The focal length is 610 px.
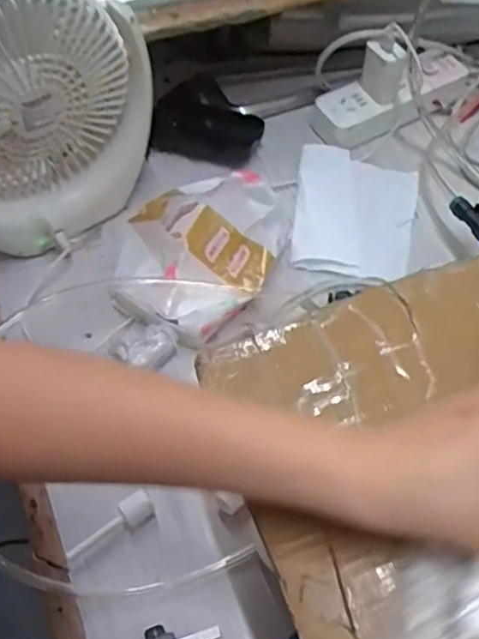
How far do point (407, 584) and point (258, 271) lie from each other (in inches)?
11.82

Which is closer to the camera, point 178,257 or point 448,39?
point 178,257

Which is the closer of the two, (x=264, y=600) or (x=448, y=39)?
(x=264, y=600)

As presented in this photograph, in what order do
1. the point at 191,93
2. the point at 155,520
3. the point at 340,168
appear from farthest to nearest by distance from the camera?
the point at 191,93, the point at 340,168, the point at 155,520

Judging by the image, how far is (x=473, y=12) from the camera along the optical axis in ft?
2.167

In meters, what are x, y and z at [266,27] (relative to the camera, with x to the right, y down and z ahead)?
(0.030, -0.316, 0.703)

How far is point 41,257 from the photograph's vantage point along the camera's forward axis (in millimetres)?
549

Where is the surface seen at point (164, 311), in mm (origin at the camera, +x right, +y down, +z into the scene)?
(-56, -5, 456)

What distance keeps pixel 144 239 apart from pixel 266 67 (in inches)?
12.32

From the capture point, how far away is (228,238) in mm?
501

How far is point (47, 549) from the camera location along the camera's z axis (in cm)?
39.3

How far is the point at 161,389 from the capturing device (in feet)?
0.875

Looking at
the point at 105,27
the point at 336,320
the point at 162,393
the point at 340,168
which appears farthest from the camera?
the point at 340,168

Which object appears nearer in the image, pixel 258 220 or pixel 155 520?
pixel 155 520

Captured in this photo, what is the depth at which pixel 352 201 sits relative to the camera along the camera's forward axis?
22.71 inches

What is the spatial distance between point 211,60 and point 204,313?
351mm

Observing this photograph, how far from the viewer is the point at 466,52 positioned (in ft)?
2.271

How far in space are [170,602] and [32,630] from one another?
23.56 inches

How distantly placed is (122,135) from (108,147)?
16 mm

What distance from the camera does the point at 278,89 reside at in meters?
0.670

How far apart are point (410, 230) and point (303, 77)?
0.231 meters

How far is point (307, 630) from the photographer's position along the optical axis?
257 mm

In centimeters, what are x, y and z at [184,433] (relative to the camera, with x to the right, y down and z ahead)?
(-2.3, 4.9, 25.6)
